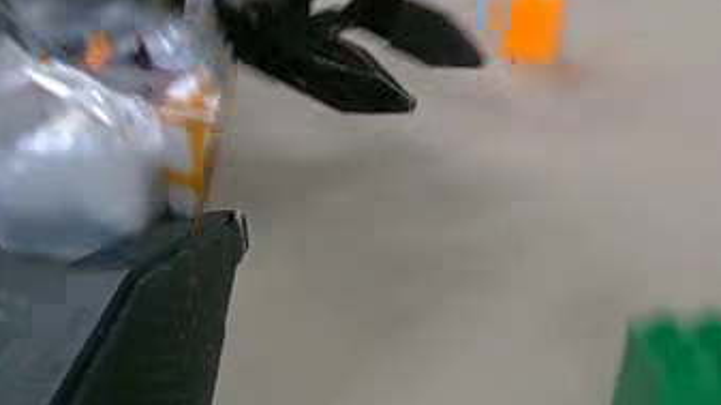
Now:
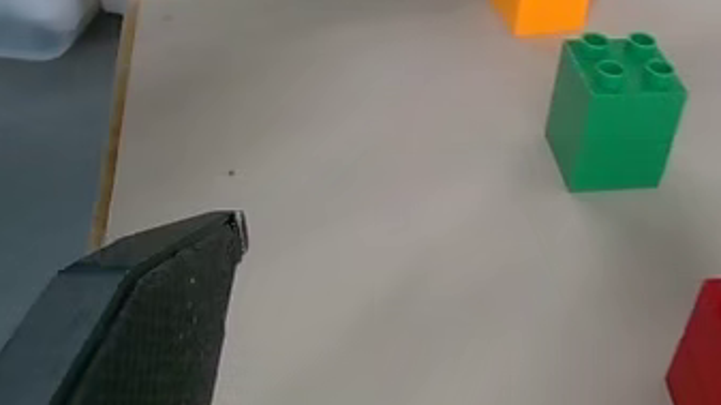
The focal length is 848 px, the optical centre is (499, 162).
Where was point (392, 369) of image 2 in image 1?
out of view
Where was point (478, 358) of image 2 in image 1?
out of view
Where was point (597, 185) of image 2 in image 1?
out of view
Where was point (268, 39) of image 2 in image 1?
[318, 291]
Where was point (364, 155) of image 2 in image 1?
out of view
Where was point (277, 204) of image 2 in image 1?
out of view
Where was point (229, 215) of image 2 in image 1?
on the gripper
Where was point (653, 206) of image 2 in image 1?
out of view
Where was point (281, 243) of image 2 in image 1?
out of view
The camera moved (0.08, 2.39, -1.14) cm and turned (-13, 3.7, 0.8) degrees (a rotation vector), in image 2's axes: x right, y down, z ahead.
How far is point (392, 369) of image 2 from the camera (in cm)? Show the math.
Same point in image 1: out of view, so can't triangulate
Depth by eye ≈ 20.7 cm
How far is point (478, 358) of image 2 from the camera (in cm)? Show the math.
Same point in image 1: out of view, so can't triangulate
Depth by eye ≈ 21.3 cm
